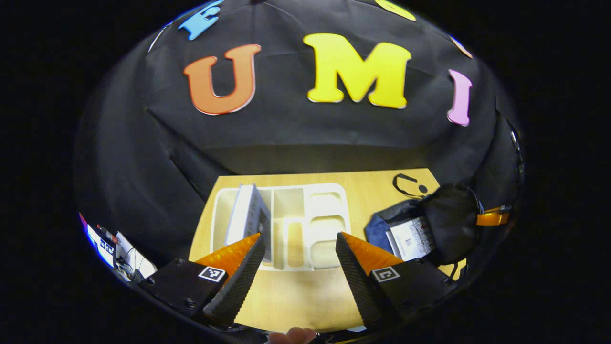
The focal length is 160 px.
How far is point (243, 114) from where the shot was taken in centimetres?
45.7

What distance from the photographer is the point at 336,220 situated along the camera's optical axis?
33.7 centimetres

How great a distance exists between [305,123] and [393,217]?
478 millimetres

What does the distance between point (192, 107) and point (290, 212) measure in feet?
1.869

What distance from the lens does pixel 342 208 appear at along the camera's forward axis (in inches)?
13.75

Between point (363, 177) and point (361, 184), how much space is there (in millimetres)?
49

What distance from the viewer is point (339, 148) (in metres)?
0.575

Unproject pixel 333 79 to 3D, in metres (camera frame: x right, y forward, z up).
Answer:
(0.090, 0.375, 0.322)

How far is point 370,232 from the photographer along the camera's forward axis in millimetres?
429

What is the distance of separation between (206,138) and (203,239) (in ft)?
1.466

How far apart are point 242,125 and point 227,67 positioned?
25.2 centimetres

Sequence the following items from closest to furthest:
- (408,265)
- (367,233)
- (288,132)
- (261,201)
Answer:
(408,265) → (261,201) → (367,233) → (288,132)

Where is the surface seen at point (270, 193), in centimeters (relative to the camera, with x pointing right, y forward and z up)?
(-8.8, 38.9, -5.8)

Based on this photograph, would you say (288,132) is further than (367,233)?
Yes

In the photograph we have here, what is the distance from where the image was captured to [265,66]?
1.122ft

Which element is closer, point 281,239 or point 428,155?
point 281,239

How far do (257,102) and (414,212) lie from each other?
696mm

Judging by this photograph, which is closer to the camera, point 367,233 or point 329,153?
point 367,233

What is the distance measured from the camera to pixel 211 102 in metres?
0.408

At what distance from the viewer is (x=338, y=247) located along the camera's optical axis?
5.38 inches

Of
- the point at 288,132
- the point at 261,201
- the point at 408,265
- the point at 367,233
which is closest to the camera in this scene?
the point at 408,265

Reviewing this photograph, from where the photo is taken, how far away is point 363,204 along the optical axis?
542 millimetres

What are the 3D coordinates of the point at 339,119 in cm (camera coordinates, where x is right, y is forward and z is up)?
(12.1, 49.0, 21.2)
